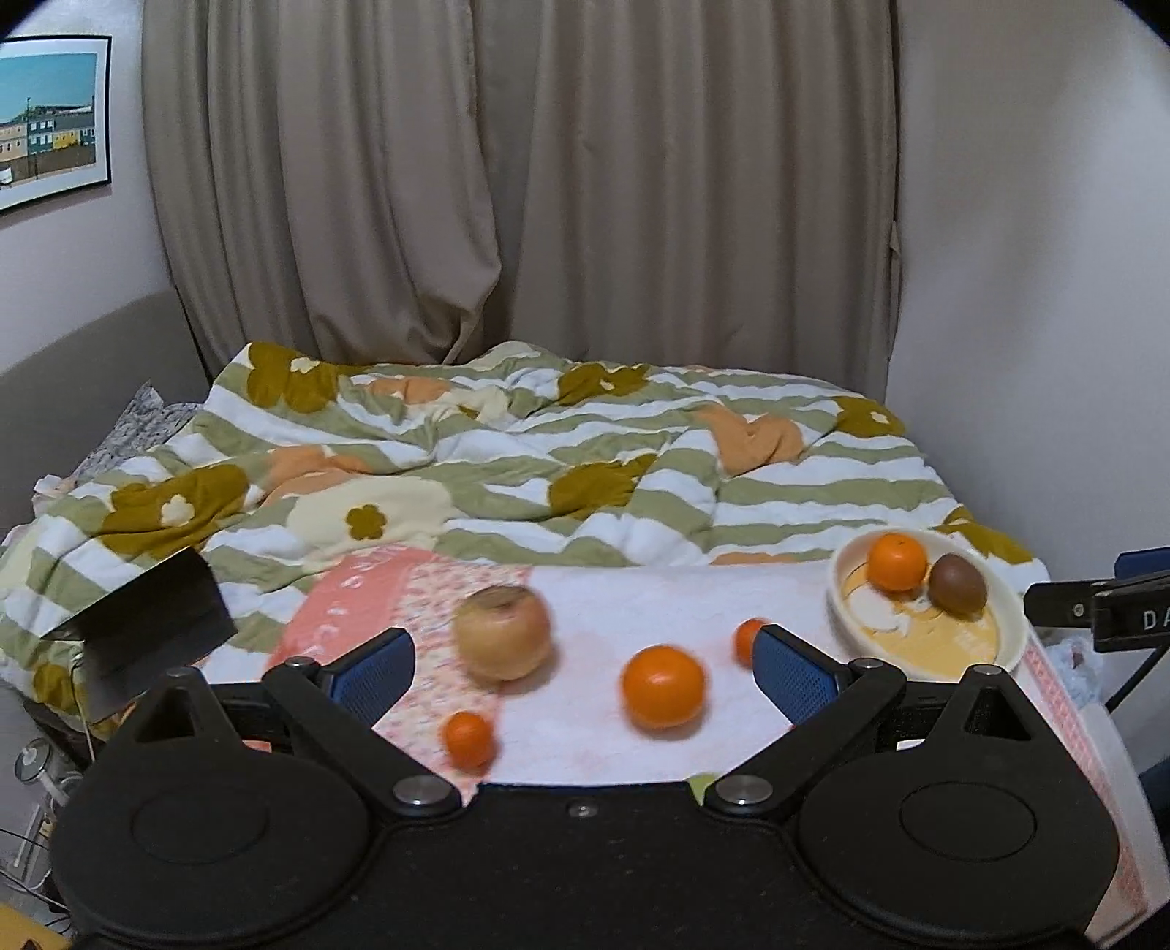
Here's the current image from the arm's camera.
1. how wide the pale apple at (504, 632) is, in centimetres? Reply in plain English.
The estimated width of the pale apple at (504, 632) is 7.2 cm.
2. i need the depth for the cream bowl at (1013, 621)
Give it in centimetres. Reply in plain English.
The estimated depth of the cream bowl at (1013, 621) from the camera is 37.2 cm.
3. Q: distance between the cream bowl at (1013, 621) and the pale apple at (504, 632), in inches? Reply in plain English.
From the cream bowl at (1013, 621) to the pale apple at (504, 632) it is 17.4 in.
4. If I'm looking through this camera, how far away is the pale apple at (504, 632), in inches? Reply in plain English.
The z-distance from the camera to the pale apple at (504, 632) is 14.3 in.
